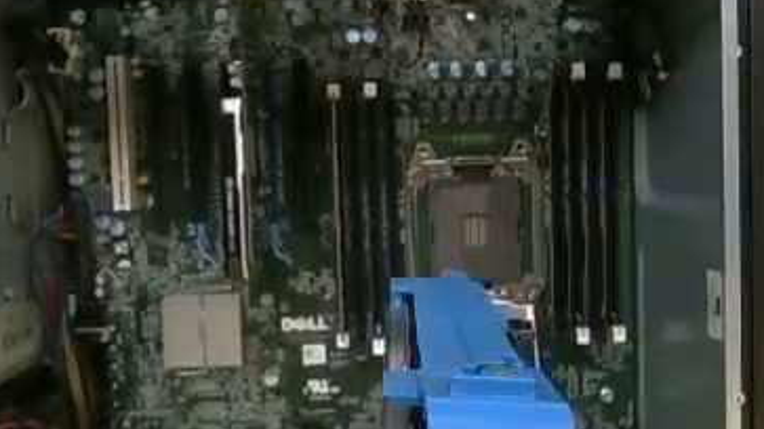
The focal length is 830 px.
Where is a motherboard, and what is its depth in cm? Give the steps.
Location: (287, 148)
Edges: (85, 231), (630, 204)
Apparent size = √((630 − 85)² + (231 − 204)²) = 546 px
True size ≈ 31.2 cm
Distance from the camera = focal length × true size / apparent size = 830 × 31.2 / 546 = 47.4 cm
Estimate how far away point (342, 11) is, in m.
0.465
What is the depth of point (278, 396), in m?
0.481
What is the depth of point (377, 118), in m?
0.467
